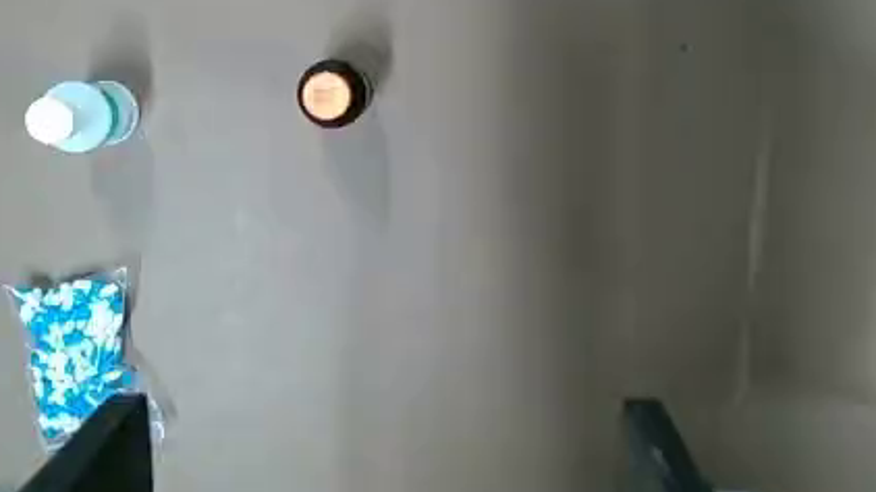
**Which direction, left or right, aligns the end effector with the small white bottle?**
left

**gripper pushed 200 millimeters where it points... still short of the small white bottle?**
yes

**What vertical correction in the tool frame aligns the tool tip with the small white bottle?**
up 27 millimeters

